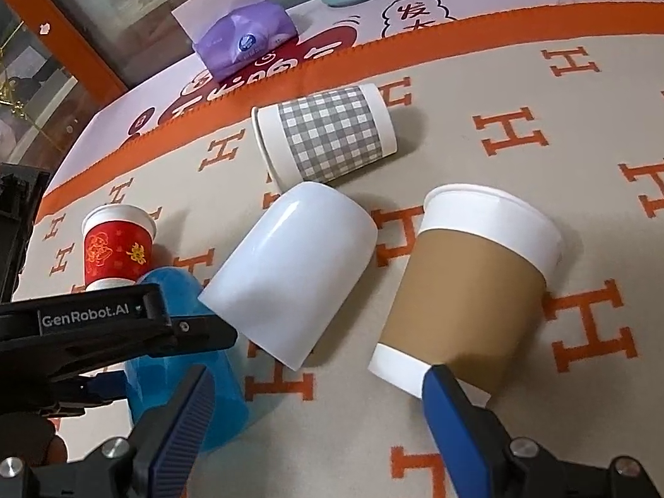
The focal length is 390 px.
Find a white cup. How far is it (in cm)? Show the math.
Location: (286, 280)
Edge pixels: (246, 336), (350, 200)
Size in pixels = √((350 - 246)² + (336 - 200)²) = 171 px
Real size ≈ 9.2 cm
Depth = focal length × real size / size in pixels = 390 × 9.2 / 171 = 21.0 cm
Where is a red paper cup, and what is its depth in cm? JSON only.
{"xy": [118, 235], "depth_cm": 28.4}
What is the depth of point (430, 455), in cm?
16.5
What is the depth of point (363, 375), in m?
0.201
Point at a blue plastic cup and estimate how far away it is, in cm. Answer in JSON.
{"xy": [153, 380], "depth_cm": 17.6}
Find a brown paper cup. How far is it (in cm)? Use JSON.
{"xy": [483, 260], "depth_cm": 13.6}
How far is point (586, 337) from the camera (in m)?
0.157
